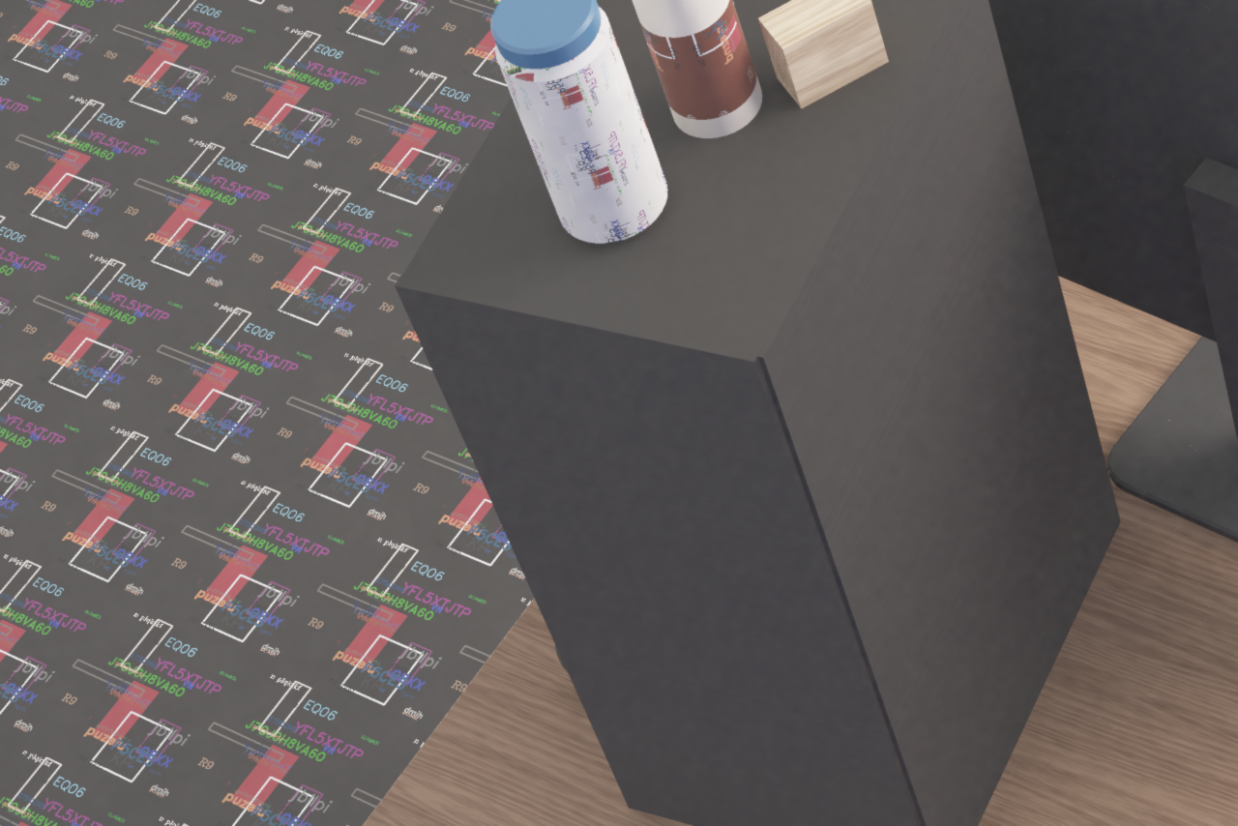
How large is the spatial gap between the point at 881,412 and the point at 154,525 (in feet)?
5.136

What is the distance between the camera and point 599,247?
7.035 ft

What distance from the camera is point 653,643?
235.9 centimetres

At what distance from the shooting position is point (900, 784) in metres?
2.362

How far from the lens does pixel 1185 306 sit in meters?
2.551

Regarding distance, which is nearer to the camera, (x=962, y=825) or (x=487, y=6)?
(x=962, y=825)

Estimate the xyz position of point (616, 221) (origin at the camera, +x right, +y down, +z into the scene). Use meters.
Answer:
(-0.001, -0.103, 2.124)

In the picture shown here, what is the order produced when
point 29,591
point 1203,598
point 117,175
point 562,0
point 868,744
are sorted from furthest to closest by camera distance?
point 117,175
point 29,591
point 1203,598
point 868,744
point 562,0

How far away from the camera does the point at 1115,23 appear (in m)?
2.361

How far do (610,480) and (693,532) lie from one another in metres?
0.056

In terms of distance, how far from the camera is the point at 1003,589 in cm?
243.5

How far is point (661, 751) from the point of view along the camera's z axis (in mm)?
2467

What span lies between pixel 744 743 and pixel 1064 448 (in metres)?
0.280

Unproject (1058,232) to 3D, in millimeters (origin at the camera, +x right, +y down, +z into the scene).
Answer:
(288, -118, 2586)

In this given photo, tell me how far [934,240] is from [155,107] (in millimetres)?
1921

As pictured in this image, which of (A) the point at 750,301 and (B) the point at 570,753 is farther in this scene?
(B) the point at 570,753

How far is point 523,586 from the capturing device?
3509 millimetres
